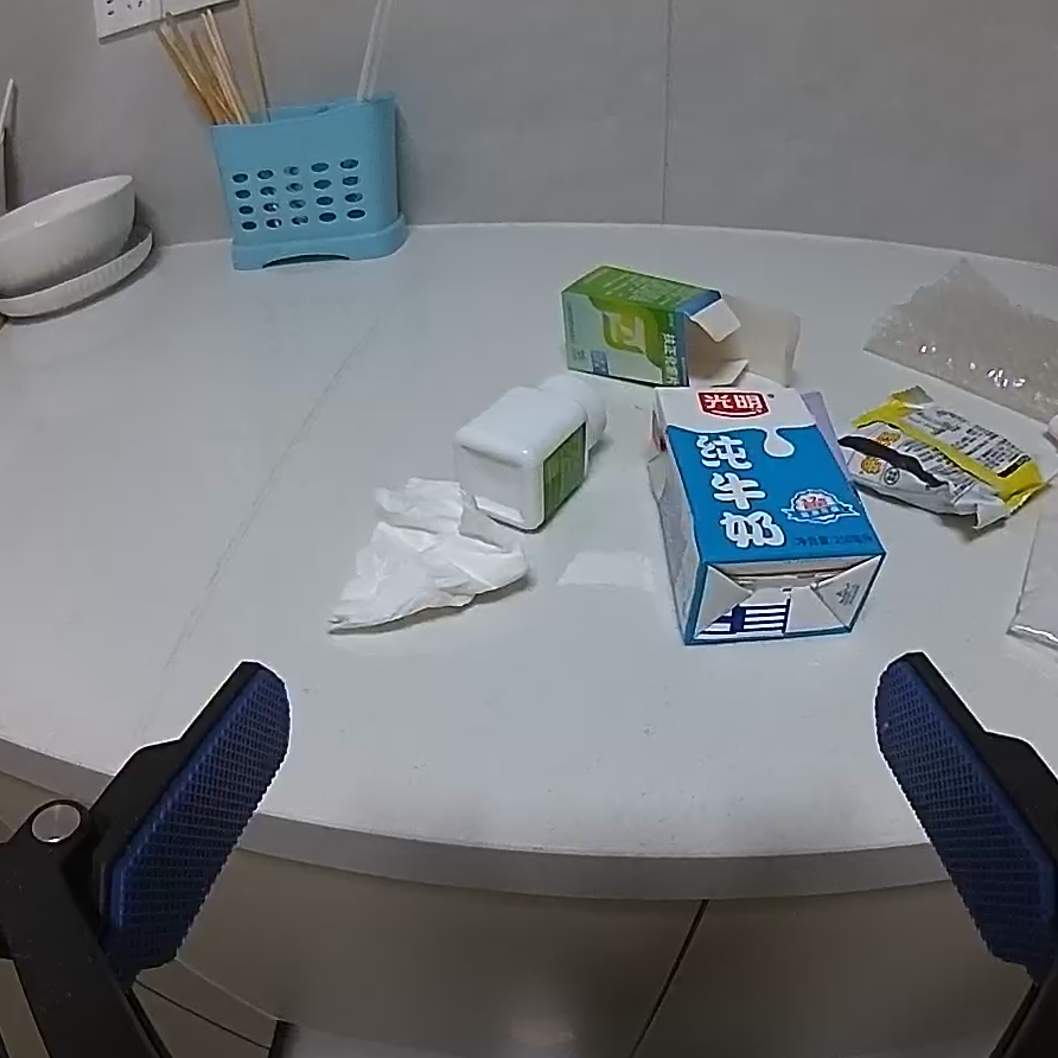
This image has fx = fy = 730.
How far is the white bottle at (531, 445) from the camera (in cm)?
30.2
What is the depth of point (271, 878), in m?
0.274
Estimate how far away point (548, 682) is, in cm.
23.5
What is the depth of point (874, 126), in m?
0.543
